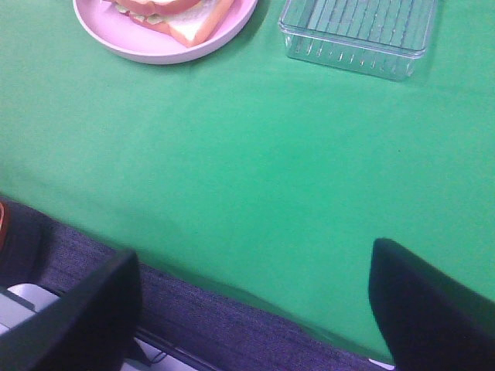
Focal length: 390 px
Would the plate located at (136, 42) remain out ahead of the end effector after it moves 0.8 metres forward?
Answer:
no
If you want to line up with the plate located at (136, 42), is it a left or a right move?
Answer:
left
